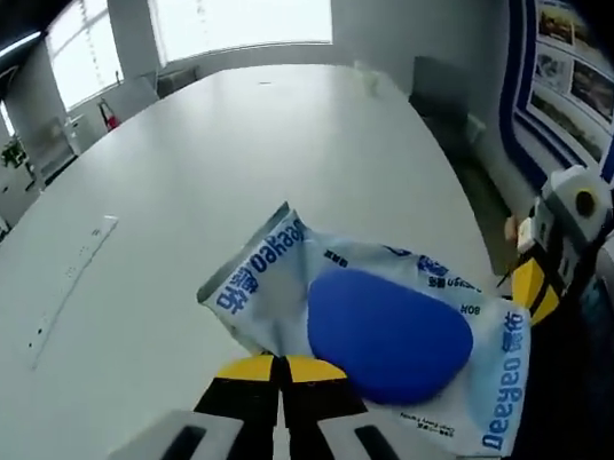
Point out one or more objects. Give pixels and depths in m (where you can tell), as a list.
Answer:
- tabletop (211,158): 0.433 m
- wet-wipe pack (365,335)

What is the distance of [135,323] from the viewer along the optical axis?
20.2cm

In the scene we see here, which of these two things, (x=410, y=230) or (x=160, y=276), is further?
(x=410, y=230)

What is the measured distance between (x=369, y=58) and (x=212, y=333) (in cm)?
216.8

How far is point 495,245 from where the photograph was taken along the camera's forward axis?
3.676 ft

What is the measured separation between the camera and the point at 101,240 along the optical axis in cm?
28.9

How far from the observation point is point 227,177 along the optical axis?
1.253ft

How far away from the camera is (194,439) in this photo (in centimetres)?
4.2

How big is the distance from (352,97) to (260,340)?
0.790 meters

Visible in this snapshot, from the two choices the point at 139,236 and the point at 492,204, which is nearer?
the point at 139,236

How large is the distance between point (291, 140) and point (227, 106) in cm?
37.3

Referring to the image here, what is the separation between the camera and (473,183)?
1.473m

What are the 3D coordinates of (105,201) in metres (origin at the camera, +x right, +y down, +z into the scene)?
(-0.399, -0.063, 0.361)

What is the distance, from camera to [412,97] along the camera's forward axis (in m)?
1.414

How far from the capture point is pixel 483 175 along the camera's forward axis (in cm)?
148.3

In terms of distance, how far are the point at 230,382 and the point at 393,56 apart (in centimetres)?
221.9

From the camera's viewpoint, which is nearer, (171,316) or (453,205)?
(171,316)

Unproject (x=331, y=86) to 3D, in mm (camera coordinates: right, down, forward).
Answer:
(106, -561, 827)
